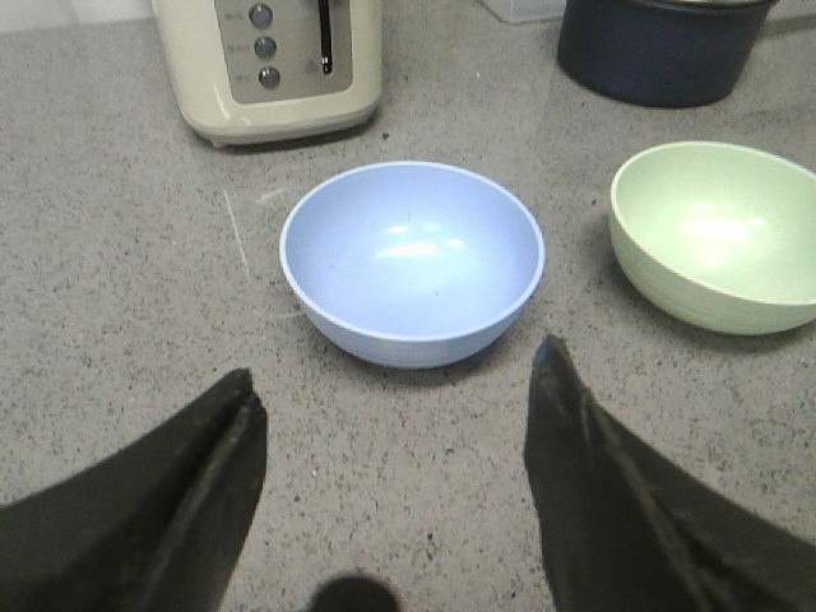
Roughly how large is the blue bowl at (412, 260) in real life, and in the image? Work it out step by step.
Actual size: about 12.7 cm
Edges: (282, 265), (543, 265)
Size in the image = 543 - 282 = 261 px
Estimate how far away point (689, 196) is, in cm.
38.1
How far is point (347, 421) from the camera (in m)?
0.307
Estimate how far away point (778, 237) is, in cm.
37.4
